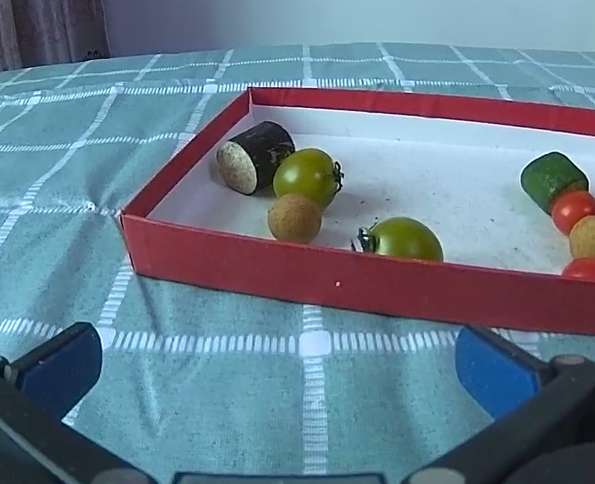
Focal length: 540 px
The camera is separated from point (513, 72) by 531 millimeters.
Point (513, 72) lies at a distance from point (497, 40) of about 591 millimeters.
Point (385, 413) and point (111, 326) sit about 122 millimeters from each other.
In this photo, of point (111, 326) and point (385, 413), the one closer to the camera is point (385, 413).
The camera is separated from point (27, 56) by 1079 millimeters.
